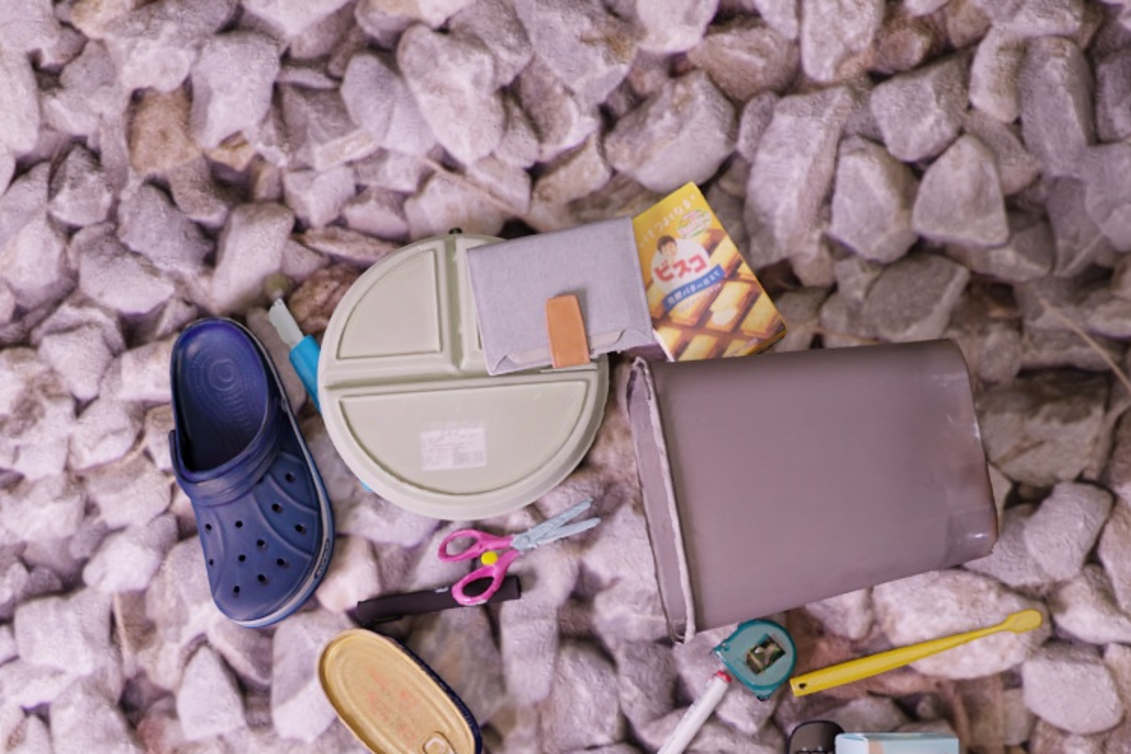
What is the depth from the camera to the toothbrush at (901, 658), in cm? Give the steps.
Edge pixels: (791, 688), (1044, 615)
True size across the view ~ 19.8 cm
Apparent size = sqrt((1044 - 791)**2 + (688 - 615)**2) = 263 px
Focal length ~ 1390 px
Depth = focal length * true size / apparent size = 1390 * 19.8 / 263 = 104.6 cm
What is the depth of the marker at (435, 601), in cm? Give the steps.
Edge pixels: (351, 617), (520, 583)
True size across the view ~ 13.6 cm
Apparent size = sqrt((520 - 351)**2 + (617 - 583)**2) = 172 px
Depth = focal length * true size / apparent size = 1390 * 13.6 / 172 = 109.9 cm
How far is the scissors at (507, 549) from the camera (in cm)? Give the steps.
Edge pixels: (439, 559), (600, 519)
True size across the view ~ 13.0 cm
Apparent size = sqrt((600 - 439)**2 + (559 - 519)**2) = 166 px
Depth = focal length * true size / apparent size = 1390 * 13.0 / 166 = 108.9 cm
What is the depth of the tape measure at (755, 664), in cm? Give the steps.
Edge pixels: (734, 629), (786, 683)
True size across the view ~ 5.7 cm
Apparent size = sqrt((786 - 734)**2 + (683 - 629)**2) = 75 px
Depth = focal length * true size / apparent size = 1390 * 5.7 / 75 = 105.6 cm
